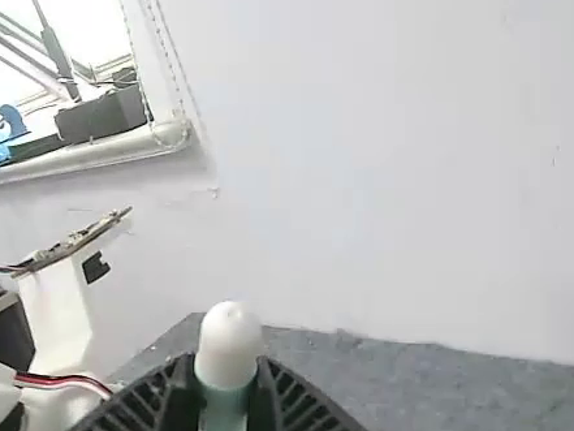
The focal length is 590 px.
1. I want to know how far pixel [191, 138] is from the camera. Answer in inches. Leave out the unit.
25.6
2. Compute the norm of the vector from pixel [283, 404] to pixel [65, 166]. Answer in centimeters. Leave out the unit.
79.3
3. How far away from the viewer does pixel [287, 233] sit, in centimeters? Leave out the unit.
61.6
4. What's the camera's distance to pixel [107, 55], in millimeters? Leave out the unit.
907
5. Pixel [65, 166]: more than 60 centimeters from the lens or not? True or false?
true
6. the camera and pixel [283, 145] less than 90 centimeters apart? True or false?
true
